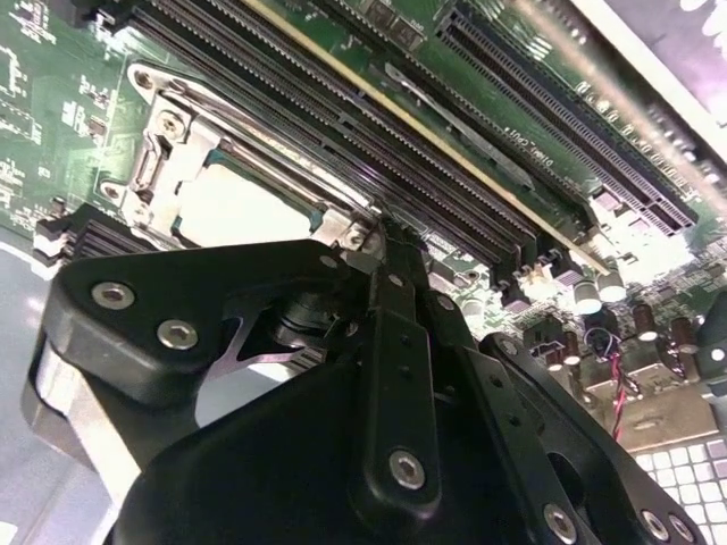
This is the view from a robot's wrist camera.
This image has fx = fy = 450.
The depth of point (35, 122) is 0.153 m.
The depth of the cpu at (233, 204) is 0.154 m.
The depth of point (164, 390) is 0.067 m.
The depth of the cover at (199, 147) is 0.140 m.
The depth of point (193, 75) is 0.129 m.
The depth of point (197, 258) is 0.089 m.
